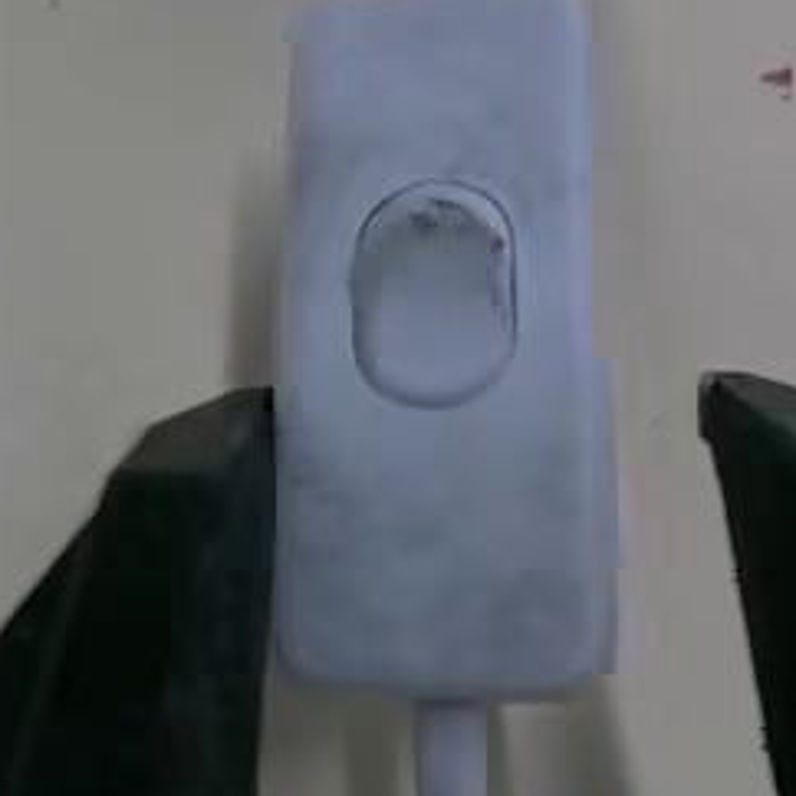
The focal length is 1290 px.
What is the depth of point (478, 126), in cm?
10.0
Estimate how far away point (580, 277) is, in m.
0.096
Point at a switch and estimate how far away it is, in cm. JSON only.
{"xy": [442, 389], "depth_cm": 9.4}
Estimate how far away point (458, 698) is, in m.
0.092
